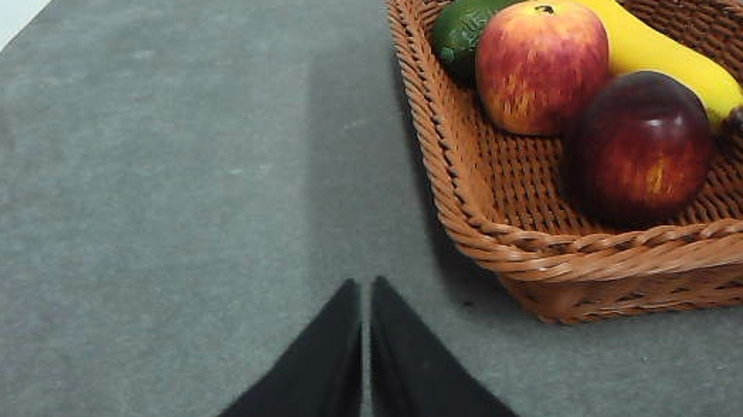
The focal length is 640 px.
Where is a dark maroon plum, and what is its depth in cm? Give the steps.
Location: (641, 148)
Edges: (589, 102), (690, 204)
Size in the image = √((690 − 589)² + (204 − 102)²) = 144 px
Real size ≈ 5.9 cm
Distance = focal length × real size / size in the image = 640 × 5.9 / 144 = 26.2 cm
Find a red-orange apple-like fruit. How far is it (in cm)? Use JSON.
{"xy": [540, 64], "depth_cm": 32.1}
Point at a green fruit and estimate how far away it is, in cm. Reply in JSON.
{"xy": [471, 23], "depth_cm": 38.6}
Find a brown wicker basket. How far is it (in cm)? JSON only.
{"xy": [570, 257], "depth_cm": 20.8}
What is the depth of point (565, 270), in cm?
20.7
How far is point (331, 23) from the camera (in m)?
0.556
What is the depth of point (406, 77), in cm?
32.4
